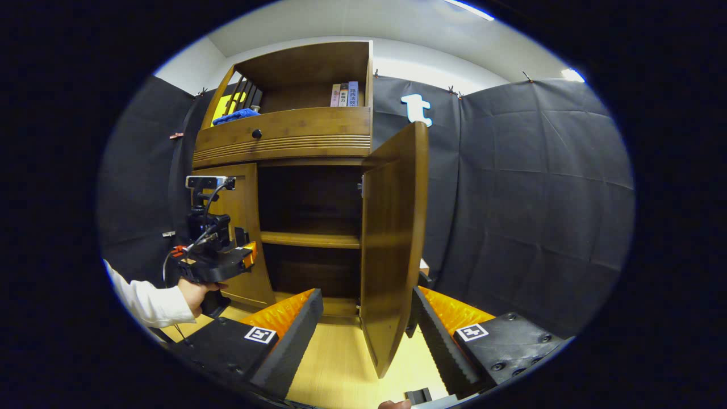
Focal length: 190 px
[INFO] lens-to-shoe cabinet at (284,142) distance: 379mm
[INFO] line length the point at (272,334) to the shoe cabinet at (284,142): 430mm
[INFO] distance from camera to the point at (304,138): 381mm
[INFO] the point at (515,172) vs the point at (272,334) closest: the point at (272,334)
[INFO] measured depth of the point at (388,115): 895mm
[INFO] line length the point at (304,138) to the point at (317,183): 413mm
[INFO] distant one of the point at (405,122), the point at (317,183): the point at (405,122)
